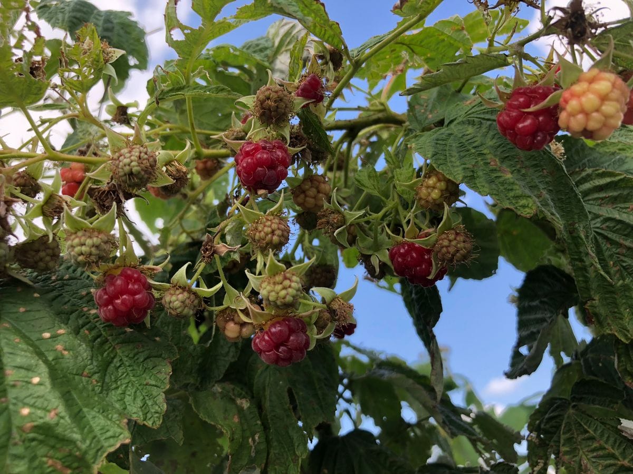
i need the depth for the serrated leaf near column 538, row 315
Roughly is fine.
It's roughly 354 mm from the lens.
i need the depth for the unripe green raspberry near column 594, row 105
Roughly is fine.
It's roughly 231 mm from the lens.
i need the depth for the green leaf near column 515, row 183
Roughly is fine.
It's roughly 271 mm from the lens.
i need the depth for pixel column 232, row 392
Roughly is fine.
It's roughly 328 mm from the lens.
i need the depth for pixel column 261, row 109
Roughly is fine.
It's roughly 273 mm from the lens.
i need the depth for pixel column 16, row 379
Roughly is fine.
It's roughly 251 mm from the lens.
